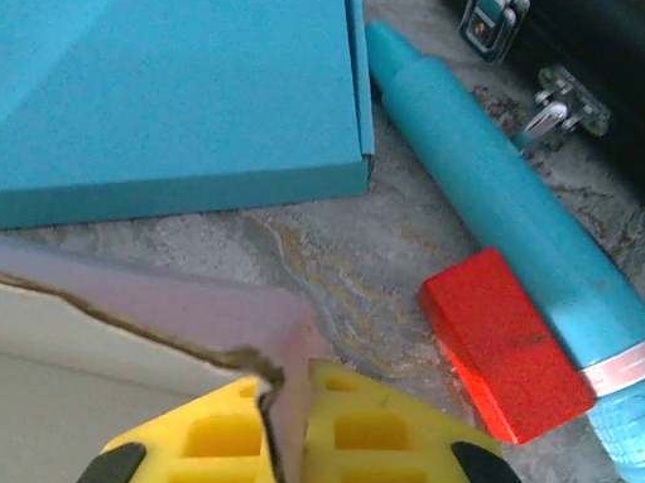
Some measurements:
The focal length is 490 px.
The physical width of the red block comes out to 4 cm.
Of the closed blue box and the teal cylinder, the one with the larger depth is the closed blue box.
